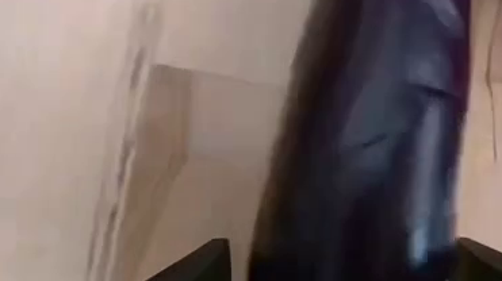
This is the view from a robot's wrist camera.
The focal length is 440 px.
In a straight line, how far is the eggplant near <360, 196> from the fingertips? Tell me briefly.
Measured from the fingertips, the eggplant near <360, 196> is 1.9 centimeters away.
